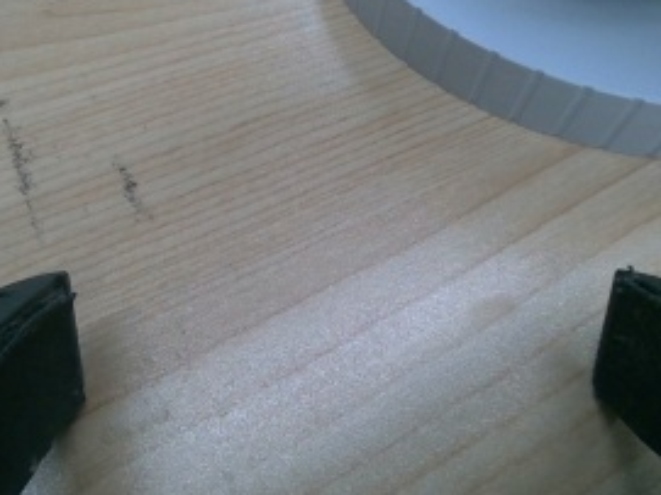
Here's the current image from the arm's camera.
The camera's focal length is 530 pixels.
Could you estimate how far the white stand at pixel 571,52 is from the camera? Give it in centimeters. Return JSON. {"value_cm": 13.5}
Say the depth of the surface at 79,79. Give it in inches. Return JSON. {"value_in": 5.6}
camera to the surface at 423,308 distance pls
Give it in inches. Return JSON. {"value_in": 4.7}
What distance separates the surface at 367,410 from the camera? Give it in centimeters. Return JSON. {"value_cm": 10.8}
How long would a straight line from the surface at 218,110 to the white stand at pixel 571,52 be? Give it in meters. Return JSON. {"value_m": 0.089}
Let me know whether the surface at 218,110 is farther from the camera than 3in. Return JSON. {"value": true}
